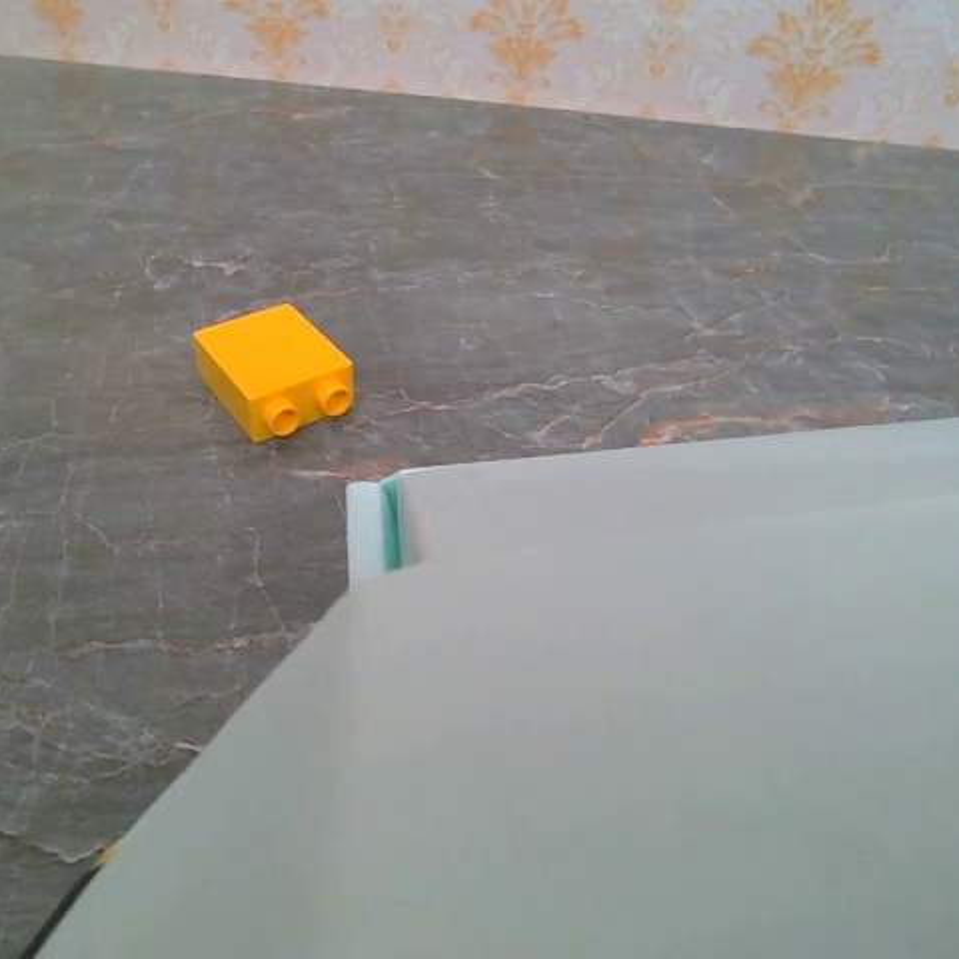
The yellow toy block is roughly 3.7 cm across.
